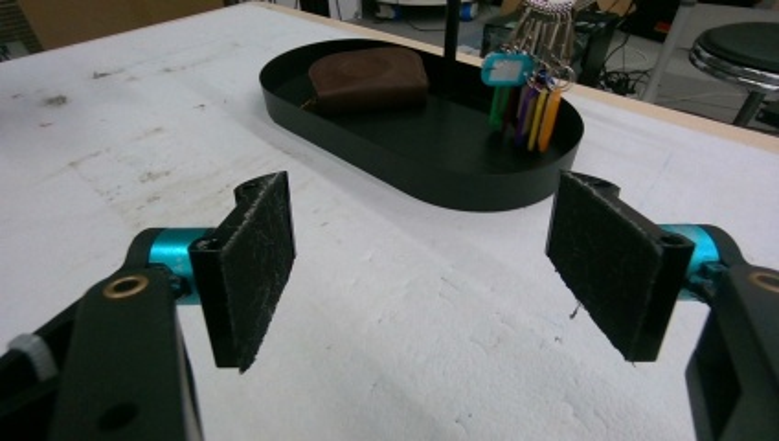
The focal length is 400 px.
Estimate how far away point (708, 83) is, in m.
1.823
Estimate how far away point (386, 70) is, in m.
0.362
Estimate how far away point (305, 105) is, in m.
0.369
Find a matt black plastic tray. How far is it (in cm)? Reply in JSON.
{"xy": [430, 149], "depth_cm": 31.6}
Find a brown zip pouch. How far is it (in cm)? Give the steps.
Position in the image: (366, 79)
Endpoints: (313, 85), (424, 74)
Apparent size = √((424 − 313)² + (85 − 74)²) = 112 px
Actual size ≈ 10.0 cm
Distance from the camera = focal length × actual size / apparent size = 400 × 10.0 / 112 = 35.7 cm
